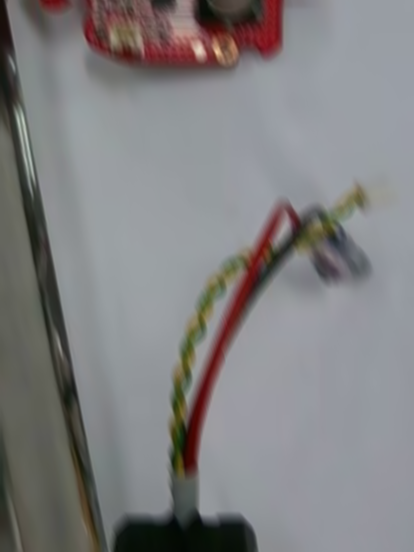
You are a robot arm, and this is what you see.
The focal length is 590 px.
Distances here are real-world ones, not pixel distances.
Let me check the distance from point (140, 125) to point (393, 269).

About 0.081 m.

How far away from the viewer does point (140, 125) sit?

About 0.161 m.

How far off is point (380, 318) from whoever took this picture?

About 0.168 m.

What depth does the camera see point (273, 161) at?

About 0.162 m.

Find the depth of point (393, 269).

About 0.166 m.

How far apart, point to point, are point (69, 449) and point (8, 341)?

About 0.038 m.

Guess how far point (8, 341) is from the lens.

About 0.148 m.

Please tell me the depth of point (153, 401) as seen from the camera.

About 0.173 m.

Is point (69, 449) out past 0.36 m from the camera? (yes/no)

No.

